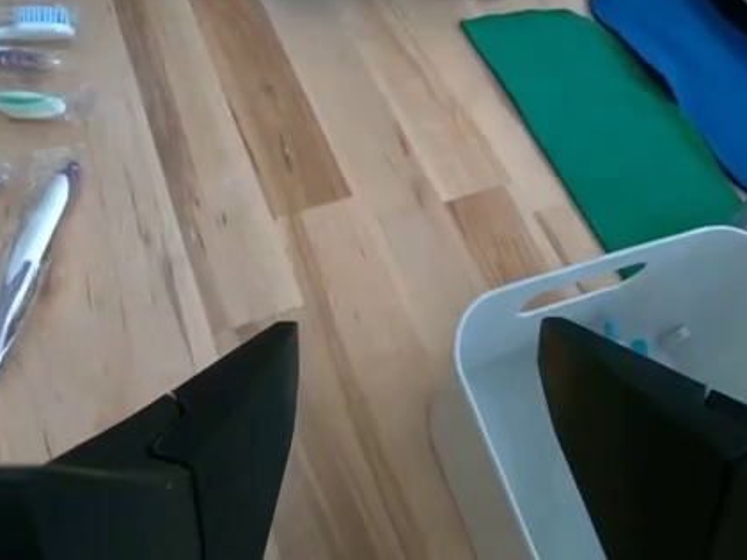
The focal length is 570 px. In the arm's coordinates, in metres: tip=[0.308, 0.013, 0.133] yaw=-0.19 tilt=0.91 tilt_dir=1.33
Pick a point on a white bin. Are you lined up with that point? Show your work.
White bin: at (705, 287)
Spot straight below the gripper: (377, 470)
Gap right in the image: about 0.132 m
Gap up in the image: about 0.065 m
Image right, in the arm's axes = (cos(yaw), sin(yaw)) = (cos(-0.19), sin(-0.19)) = (0.982, -0.189)
Image up, in the arm's axes = (-sin(yaw), cos(yaw)) = (0.189, 0.982)
Move = gap right * image right + gap up * image up = 0.132 * (0.982, -0.189) + 0.065 * (0.189, 0.982) = (0.142, 0.039) m
Goal = tip + move = (0.308, 0.013) + (0.142, 0.039) = (0.450, 0.052) m
Distance to move = sqrt(0.142^2 + 0.039^2) = 0.147 m
Lined up (within 0.02 m)? 0.147 >= 0.02, so no
